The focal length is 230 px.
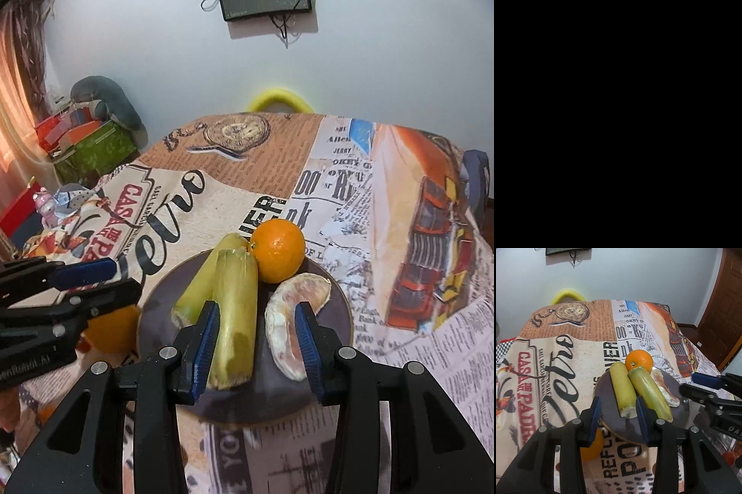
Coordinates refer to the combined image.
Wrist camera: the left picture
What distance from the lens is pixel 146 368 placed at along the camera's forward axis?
0.067 metres

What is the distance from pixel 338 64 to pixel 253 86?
438 millimetres

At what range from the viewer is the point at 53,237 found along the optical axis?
0.290 meters

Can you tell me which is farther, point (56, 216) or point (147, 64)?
point (147, 64)

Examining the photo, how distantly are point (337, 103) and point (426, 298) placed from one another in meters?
1.085

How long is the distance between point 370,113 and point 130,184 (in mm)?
1103

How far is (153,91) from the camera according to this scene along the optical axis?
1096 mm

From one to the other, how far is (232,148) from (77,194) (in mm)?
501

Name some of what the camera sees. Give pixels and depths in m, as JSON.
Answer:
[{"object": "plate", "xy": [163, 289], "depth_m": 0.229}, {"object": "orange", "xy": [277, 251], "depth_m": 0.205}]

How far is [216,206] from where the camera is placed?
0.340 meters

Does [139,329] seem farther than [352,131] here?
No

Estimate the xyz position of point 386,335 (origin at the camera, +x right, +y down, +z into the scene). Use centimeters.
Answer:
(12.4, 7.8, 17.3)

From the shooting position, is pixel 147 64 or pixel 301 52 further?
pixel 147 64

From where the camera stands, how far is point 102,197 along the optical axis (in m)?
0.350

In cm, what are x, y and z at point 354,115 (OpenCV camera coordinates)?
(52.4, -65.2, 94.1)

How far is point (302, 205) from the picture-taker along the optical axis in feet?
1.019

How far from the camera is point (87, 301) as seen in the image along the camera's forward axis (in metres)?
0.109

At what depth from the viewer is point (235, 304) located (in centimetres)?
17.1
